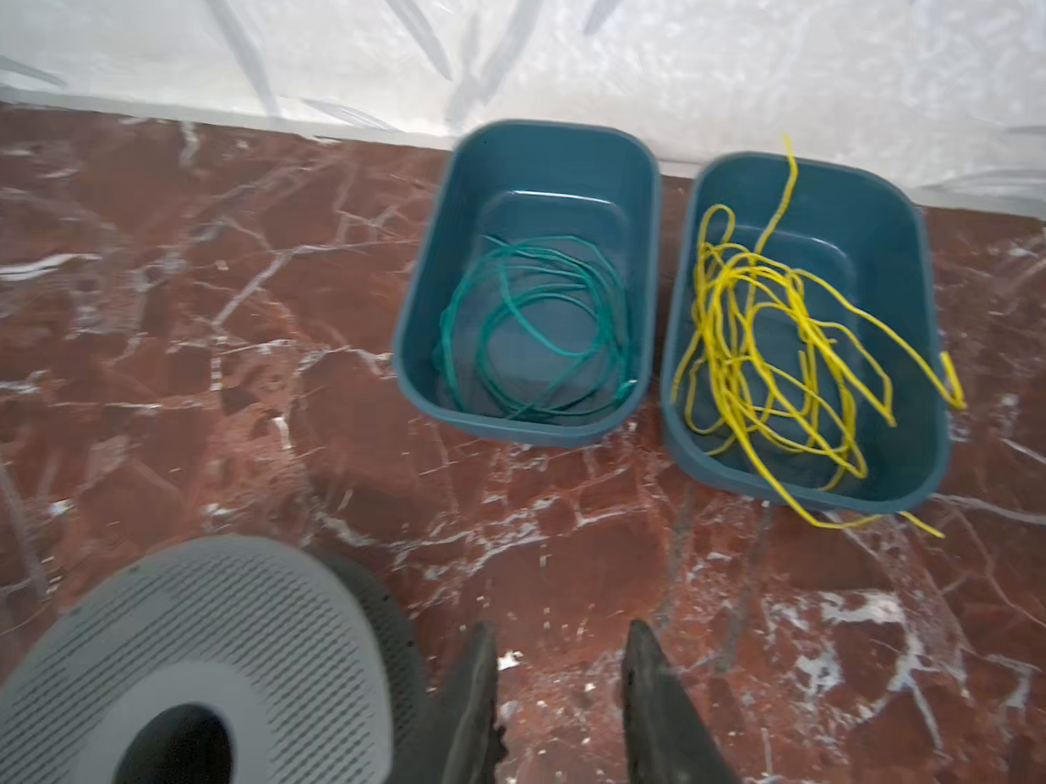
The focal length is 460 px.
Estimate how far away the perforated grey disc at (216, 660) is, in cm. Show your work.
True size ≈ 17.9 cm
Edges: (24, 660), (380, 660)
Apparent size = 380 - 24 = 356 px
Depth = focal length * true size / apparent size = 460 * 17.9 / 356 = 23.1 cm
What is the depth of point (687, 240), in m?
0.323
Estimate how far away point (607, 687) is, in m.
0.277
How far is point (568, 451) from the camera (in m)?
0.334
